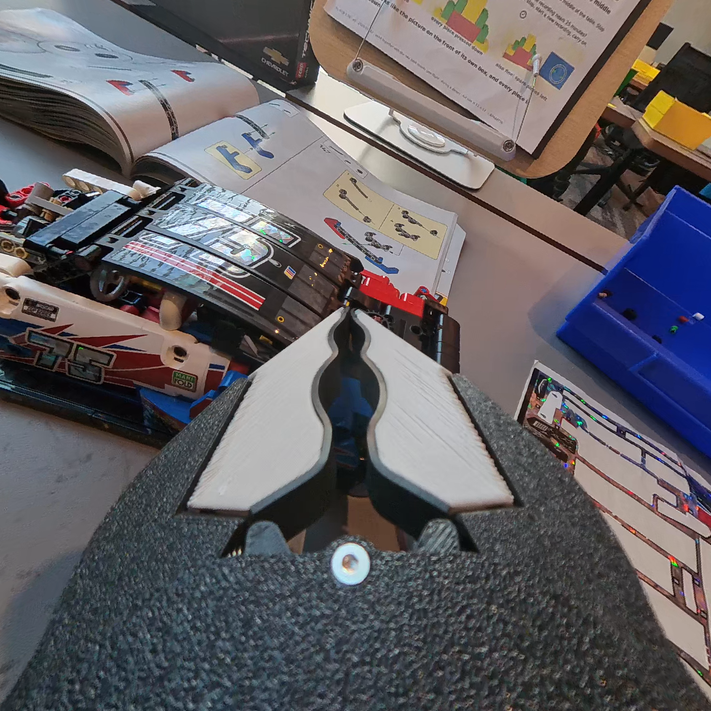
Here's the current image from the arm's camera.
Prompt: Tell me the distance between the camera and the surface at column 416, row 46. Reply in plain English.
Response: Depth: 366mm.

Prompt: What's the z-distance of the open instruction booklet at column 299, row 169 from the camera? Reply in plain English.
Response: That's 310mm.

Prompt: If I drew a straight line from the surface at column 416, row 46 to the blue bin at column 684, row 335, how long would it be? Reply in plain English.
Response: roughly 454mm

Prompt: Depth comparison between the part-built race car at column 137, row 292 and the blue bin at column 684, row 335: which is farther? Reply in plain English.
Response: The blue bin is the farther one.

